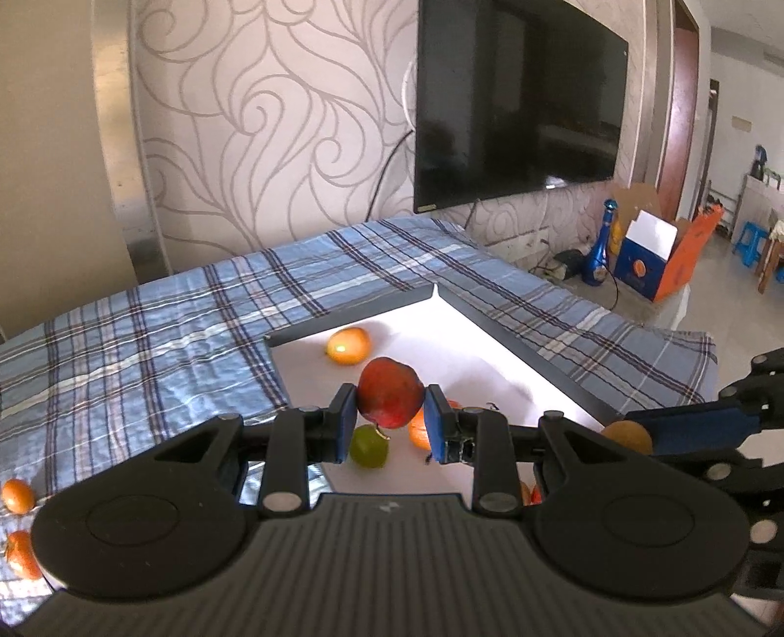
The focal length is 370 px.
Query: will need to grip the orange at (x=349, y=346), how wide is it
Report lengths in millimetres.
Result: 39
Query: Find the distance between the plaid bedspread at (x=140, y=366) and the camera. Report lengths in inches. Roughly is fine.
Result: 12
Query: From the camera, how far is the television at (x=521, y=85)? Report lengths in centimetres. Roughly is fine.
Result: 67
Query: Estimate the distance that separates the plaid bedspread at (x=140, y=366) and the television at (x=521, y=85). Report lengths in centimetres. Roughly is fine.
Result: 85
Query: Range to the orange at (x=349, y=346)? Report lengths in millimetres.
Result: 301
